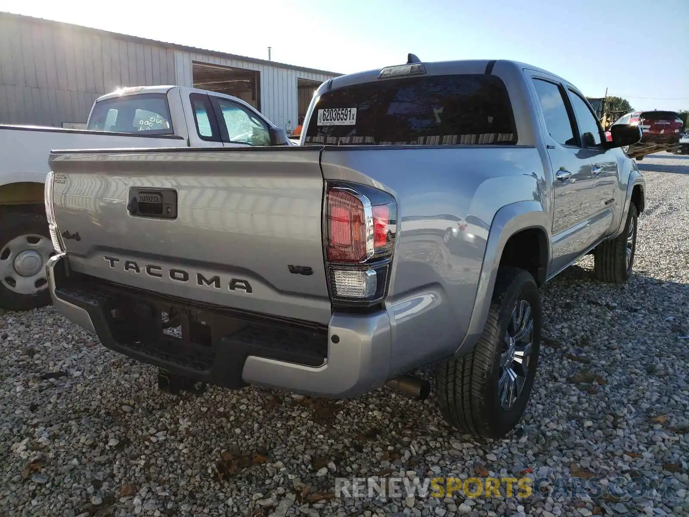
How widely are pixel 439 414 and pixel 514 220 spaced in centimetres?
120

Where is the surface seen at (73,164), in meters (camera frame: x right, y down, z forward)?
(-1.37, -0.48, 2.56)

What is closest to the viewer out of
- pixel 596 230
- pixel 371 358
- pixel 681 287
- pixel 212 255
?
pixel 371 358

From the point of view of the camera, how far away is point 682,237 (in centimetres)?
820

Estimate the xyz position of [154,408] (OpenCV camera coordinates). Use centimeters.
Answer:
(-112, 88, 297)

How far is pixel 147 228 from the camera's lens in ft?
7.34

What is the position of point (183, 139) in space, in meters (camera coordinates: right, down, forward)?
(-1.69, -1.25, 5.31)

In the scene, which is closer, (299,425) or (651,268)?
(299,425)

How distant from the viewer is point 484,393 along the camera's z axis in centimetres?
238

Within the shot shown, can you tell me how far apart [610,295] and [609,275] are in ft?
1.13

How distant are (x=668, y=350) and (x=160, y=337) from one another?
11.9 ft

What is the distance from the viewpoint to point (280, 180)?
72.8 inches

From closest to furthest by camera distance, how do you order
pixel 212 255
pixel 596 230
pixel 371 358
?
1. pixel 371 358
2. pixel 212 255
3. pixel 596 230

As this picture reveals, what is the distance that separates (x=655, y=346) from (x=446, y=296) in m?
2.74

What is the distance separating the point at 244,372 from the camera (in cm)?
198

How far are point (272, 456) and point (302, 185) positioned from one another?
1.45m

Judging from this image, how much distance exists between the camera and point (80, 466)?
2.44 m

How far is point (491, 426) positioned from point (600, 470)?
0.55 m

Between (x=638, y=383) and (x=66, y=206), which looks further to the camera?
(x=638, y=383)

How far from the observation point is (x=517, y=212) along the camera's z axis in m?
2.47

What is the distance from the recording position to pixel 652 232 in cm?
869

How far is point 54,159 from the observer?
267 centimetres

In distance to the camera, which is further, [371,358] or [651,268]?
[651,268]
